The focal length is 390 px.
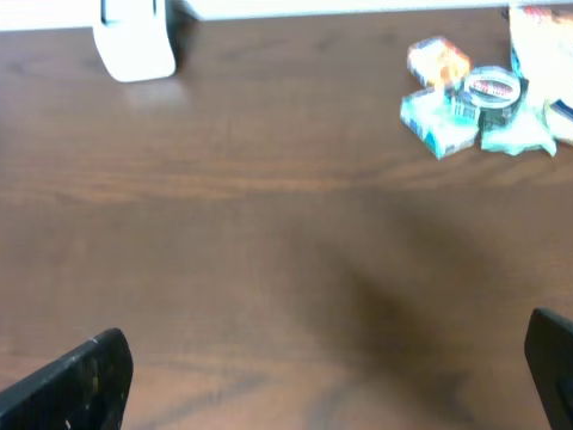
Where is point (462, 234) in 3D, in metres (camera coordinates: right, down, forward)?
(0.168, 0.019, 0.356)

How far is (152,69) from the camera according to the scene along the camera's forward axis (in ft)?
1.710

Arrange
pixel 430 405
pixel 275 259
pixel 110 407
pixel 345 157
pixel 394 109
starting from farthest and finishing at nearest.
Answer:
pixel 394 109
pixel 345 157
pixel 275 259
pixel 430 405
pixel 110 407

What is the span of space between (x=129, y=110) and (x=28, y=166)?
130mm

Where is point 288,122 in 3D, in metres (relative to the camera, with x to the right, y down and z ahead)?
(0.003, -0.111, 0.463)

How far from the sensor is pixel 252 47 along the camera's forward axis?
1.827 feet

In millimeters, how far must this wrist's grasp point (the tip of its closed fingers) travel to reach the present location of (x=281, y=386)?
229

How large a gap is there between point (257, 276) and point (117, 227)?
15.6 cm

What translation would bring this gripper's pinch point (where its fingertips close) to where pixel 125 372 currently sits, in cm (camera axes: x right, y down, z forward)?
(-4.5, 0.2, -0.2)

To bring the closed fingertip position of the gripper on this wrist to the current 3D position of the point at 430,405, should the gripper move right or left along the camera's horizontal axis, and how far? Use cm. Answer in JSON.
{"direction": "right", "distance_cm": 10.0}

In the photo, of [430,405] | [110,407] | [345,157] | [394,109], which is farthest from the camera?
[394,109]

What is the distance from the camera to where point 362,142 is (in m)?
0.433

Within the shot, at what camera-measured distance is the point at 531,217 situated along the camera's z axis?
357mm

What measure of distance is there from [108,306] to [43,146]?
24.2cm

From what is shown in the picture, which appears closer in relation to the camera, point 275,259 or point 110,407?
point 110,407

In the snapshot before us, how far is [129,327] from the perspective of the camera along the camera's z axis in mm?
342

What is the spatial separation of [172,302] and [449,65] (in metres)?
0.406

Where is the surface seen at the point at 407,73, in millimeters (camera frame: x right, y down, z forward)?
(159, -186, 494)

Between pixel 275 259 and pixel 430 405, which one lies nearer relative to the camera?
pixel 430 405

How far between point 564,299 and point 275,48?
465 mm

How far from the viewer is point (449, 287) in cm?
32.9

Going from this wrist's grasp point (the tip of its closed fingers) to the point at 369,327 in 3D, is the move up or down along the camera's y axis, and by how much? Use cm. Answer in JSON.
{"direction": "down", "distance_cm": 5.9}

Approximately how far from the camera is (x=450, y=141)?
39.1 cm

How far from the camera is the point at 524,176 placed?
1.263 feet

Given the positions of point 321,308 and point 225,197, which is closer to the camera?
point 321,308

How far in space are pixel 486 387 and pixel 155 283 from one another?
0.953 feet

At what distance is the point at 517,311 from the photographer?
310 mm
